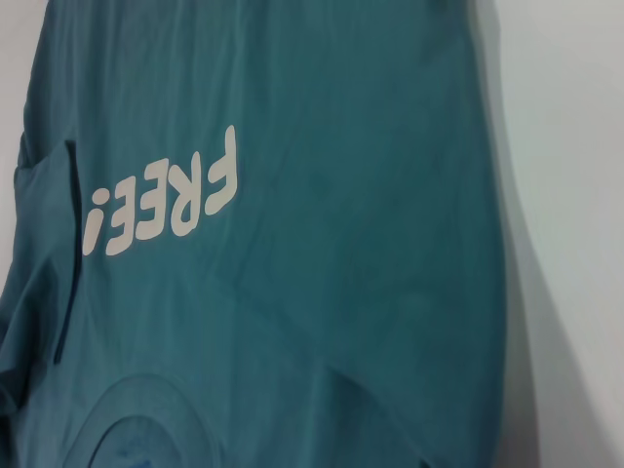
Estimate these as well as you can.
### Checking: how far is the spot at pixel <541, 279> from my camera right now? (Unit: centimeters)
20.3 cm.

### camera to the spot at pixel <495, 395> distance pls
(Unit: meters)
0.200 m.

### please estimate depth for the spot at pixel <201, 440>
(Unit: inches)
11.8 in.

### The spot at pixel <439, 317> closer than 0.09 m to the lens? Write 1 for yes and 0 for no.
0

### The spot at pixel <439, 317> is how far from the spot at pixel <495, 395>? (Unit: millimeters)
33 mm.

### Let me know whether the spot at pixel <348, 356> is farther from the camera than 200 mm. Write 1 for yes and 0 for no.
1

